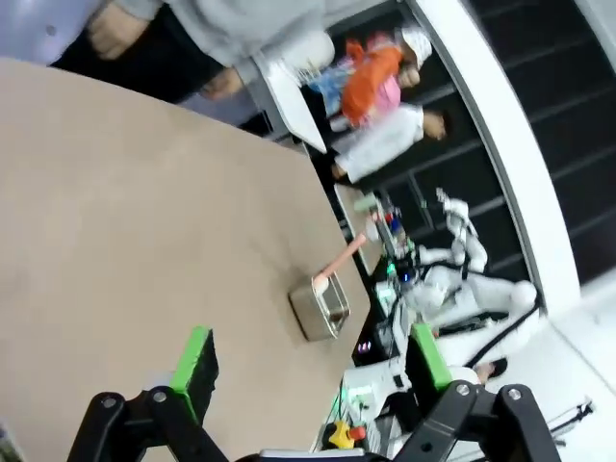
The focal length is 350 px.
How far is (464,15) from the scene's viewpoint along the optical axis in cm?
376.5

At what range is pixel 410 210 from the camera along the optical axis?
4902 millimetres

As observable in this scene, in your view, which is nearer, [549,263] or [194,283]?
[194,283]

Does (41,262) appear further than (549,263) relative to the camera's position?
No

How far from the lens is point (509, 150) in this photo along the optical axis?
406.9 cm

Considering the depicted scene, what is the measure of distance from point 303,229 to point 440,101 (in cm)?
455.3

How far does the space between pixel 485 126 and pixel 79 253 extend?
16.108 feet

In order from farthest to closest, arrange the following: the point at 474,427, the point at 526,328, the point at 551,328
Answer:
1. the point at 551,328
2. the point at 526,328
3. the point at 474,427

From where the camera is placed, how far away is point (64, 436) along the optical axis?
18.2 cm

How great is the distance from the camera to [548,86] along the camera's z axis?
3.639 m

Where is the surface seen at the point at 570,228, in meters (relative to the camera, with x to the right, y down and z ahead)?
(3.685, -0.109, 3.926)

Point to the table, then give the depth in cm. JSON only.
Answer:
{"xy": [116, 213], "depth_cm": 33.3}

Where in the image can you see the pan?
(320,306)

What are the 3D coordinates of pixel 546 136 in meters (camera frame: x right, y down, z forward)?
(3.220, -1.351, 3.807)

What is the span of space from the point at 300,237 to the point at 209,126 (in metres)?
0.349

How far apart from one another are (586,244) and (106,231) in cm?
551.5

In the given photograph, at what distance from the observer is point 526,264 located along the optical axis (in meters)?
4.358

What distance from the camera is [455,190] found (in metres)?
4.742

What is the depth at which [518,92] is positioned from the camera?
380.3cm
